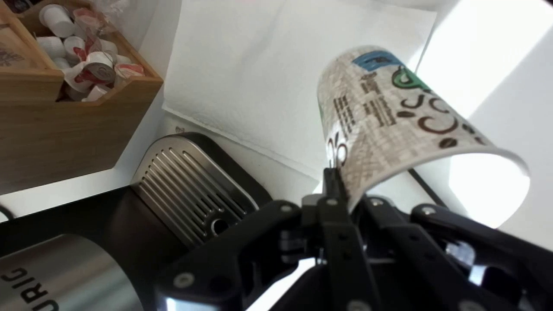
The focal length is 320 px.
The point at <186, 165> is 0.04 metres above the counter.
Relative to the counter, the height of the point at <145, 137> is 0.00 metres.
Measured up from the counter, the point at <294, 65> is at 0.00 metres.
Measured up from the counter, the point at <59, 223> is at 0.14 metres.
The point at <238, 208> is 0.04 metres above the counter.
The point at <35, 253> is 0.23 metres above the counter.
